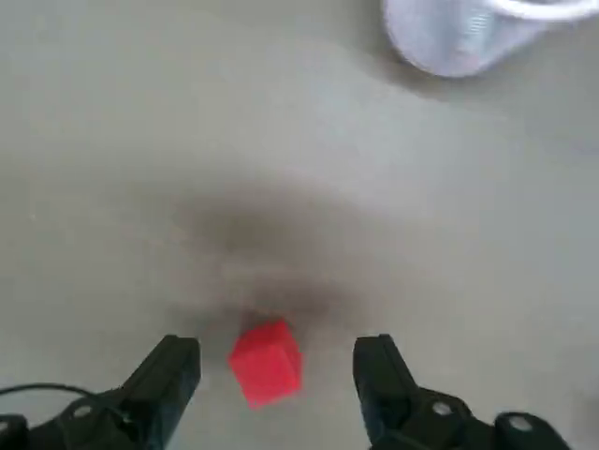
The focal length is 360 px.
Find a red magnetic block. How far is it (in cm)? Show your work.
Location: (265, 360)
Opposite edges: (252, 330), (282, 395)
Size in pixels = √((282 − 252)² + (395 − 330)²) = 72 px
Actual size ≈ 4.7 cm
Depth = focal length × actual size ÷ size in pixels = 360 × 4.7 ÷ 72 = 23.5 cm
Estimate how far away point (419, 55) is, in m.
0.21
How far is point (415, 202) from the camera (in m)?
0.24
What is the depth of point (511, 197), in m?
0.23
